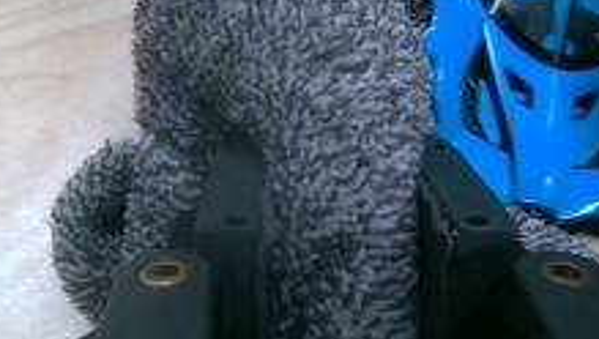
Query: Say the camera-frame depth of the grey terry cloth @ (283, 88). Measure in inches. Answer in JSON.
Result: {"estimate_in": 2.9}
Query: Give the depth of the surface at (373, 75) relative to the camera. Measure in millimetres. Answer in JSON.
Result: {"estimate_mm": 77}
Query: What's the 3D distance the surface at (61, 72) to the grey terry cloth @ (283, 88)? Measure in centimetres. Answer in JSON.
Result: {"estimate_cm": 7.4}
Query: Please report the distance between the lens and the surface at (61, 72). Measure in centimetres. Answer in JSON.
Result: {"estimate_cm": 12.7}
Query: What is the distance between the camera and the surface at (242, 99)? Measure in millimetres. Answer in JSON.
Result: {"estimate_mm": 76}
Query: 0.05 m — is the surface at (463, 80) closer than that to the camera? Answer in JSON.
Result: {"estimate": false}
